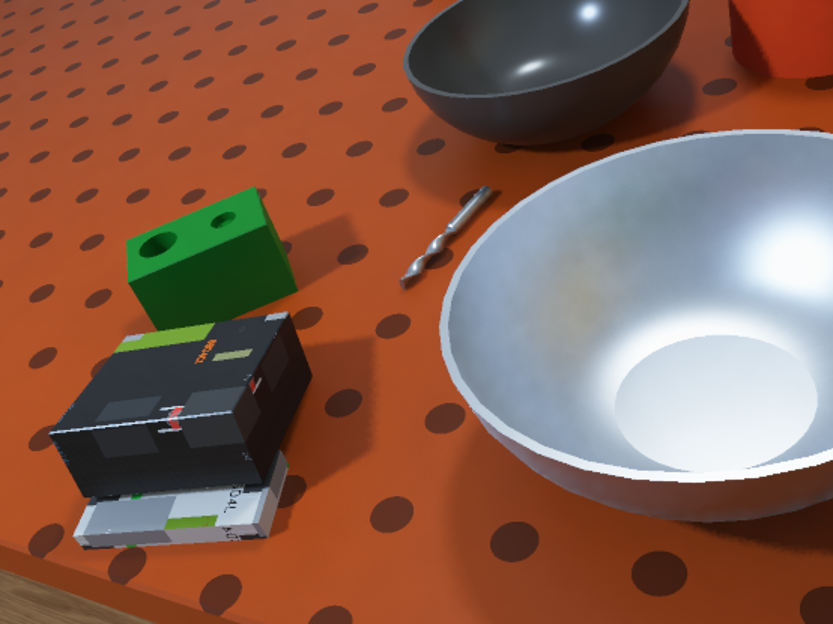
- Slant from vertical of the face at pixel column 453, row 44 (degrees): 23 deg
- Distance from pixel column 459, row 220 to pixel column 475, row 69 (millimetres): 132 mm
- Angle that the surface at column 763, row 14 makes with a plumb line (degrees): 0 deg
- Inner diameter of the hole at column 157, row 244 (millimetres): 20 mm
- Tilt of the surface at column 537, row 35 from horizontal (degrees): 49 deg
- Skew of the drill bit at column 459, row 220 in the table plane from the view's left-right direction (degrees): 54 deg
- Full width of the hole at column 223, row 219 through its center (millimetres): 13 mm
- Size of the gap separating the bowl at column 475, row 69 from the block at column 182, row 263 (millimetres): 96 mm
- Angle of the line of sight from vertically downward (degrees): 53 deg
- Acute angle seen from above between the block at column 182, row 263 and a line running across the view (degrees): 16 deg
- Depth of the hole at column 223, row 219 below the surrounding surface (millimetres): 4 mm
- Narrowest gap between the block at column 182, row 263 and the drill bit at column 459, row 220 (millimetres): 57 mm
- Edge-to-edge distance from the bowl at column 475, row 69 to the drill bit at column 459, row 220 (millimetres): 25 mm
